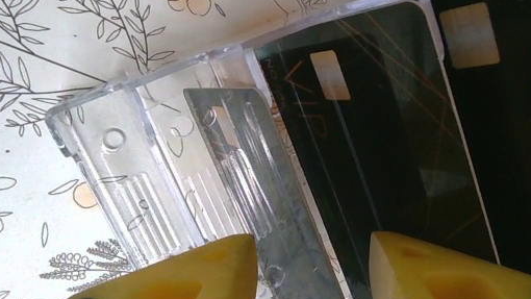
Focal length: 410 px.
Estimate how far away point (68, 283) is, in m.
0.140
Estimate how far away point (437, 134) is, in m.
0.069
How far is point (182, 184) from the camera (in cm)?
14.9
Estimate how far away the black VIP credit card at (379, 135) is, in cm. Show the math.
Actual span ≈ 4.8 cm
Endpoints: (335, 21), (419, 236)
Apparent span = √((419 - 335)² + (236 - 21)²) = 231 px
Depth = focal length · actual span / apparent span = 410 · 4.8 / 231 = 8.5 cm
